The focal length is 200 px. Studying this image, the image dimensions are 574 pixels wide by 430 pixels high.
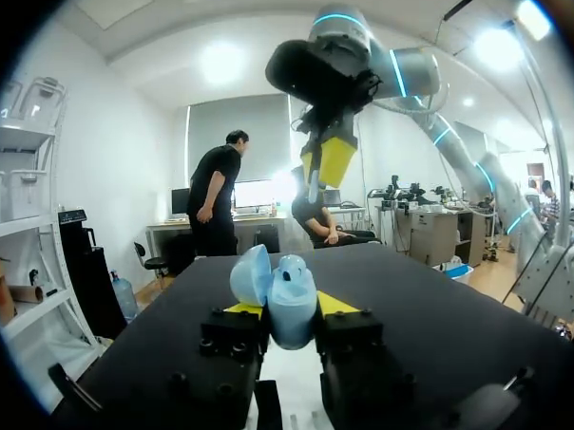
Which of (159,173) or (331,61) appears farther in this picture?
(159,173)

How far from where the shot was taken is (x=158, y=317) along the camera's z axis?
0.920 feet

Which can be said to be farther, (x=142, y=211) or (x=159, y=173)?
(x=159, y=173)

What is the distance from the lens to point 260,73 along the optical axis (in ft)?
6.710

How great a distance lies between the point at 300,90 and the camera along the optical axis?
190 mm

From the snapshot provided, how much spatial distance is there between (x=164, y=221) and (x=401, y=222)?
2.876 metres

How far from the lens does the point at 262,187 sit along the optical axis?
244.2 cm

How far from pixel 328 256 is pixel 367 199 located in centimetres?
237.2

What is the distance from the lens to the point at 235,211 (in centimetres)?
245.3

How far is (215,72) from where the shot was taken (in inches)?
72.75

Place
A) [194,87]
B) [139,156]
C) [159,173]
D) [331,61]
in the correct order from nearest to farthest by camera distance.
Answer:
[331,61] → [139,156] → [194,87] → [159,173]

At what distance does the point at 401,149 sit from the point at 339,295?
10.382 ft

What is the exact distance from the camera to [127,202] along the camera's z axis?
1.668 meters

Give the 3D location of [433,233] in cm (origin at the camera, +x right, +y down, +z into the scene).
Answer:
(126.3, 15.1, 138.0)

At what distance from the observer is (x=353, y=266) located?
51.1 cm

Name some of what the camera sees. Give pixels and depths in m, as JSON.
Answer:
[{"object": "case", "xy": [292, 306], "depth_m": 0.085}]

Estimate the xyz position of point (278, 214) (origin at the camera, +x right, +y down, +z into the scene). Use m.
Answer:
(-0.095, -0.011, 2.355)

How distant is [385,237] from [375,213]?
1.447 ft
